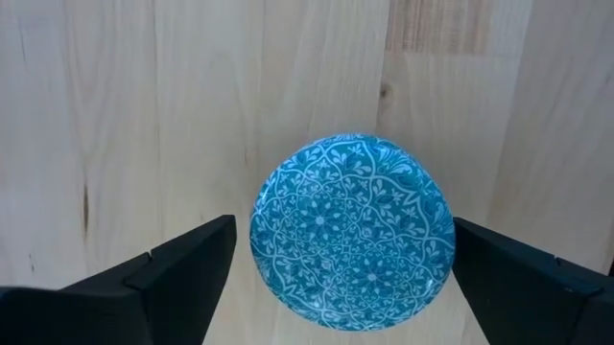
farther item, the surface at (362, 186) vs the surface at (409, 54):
The surface at (409, 54)
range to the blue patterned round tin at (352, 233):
95 mm
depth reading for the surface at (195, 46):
127 mm
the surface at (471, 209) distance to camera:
122 mm
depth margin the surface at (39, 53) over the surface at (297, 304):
35 mm
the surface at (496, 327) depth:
80 mm
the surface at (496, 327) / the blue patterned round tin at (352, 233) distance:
44 mm
